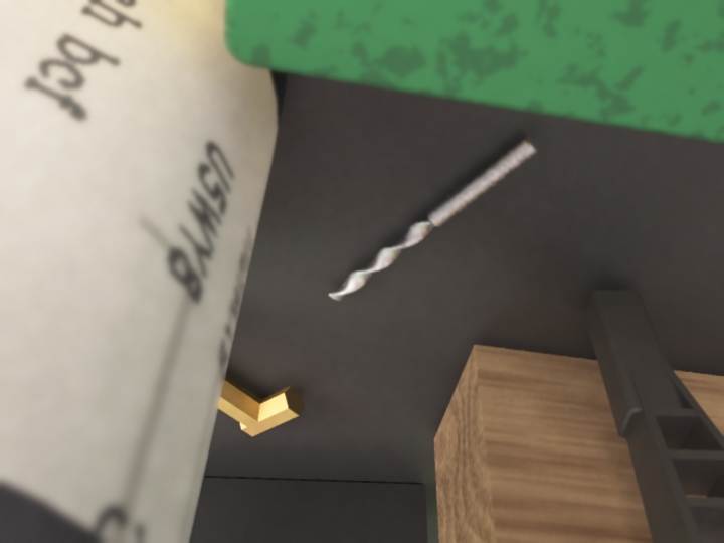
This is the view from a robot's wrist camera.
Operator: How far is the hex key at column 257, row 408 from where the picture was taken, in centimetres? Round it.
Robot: 18 centimeters
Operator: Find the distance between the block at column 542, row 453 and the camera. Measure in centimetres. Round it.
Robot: 15 centimeters
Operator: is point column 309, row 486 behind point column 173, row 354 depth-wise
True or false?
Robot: true
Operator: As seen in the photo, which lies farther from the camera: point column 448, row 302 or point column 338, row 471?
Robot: point column 338, row 471
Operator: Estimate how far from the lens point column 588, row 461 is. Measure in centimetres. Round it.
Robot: 15 centimeters
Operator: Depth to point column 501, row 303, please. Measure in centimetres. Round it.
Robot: 16 centimeters
